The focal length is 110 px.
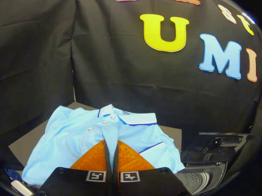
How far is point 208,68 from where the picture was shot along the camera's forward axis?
0.619 metres

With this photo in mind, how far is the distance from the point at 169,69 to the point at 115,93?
437mm

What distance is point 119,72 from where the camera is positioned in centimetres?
77.0

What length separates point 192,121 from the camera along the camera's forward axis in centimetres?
79.9

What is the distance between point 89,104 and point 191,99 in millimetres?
777

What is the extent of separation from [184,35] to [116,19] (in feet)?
1.542

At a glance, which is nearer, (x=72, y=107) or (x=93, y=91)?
(x=72, y=107)

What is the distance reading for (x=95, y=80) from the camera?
0.771 meters

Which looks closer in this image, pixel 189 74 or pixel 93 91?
pixel 189 74

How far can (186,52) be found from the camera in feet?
2.102

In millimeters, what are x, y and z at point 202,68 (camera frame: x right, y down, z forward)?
(496, -227, 641)

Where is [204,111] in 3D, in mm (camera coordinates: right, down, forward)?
(572, 119, 735)

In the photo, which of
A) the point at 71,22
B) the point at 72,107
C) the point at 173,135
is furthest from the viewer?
the point at 71,22

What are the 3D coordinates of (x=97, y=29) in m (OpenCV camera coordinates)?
(-0.200, -0.524, 0.595)

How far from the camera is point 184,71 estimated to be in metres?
0.695

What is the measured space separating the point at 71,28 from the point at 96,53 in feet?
0.966

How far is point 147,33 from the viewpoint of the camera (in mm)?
641

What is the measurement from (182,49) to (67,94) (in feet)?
2.868

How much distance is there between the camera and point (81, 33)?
59.2cm

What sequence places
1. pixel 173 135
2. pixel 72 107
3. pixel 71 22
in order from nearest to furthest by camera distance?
pixel 173 135 < pixel 72 107 < pixel 71 22

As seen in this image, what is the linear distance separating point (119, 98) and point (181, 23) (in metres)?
0.798

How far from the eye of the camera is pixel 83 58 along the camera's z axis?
2.212 feet

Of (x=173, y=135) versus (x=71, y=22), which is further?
(x=71, y=22)
